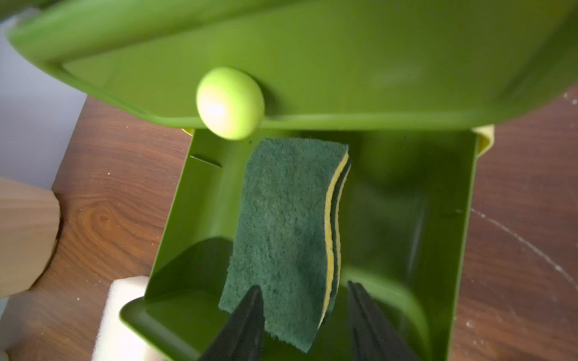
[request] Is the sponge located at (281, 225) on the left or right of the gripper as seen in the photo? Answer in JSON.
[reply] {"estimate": "left"}
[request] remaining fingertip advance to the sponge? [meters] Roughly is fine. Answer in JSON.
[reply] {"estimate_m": 0.04}
